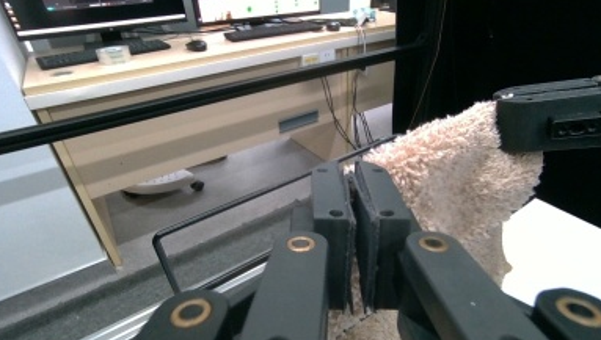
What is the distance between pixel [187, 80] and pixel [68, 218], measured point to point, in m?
0.63
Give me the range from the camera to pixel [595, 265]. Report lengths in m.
0.47
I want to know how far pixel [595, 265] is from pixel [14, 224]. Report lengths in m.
1.48
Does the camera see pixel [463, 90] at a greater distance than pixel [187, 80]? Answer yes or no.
yes
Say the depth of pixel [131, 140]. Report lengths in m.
1.23
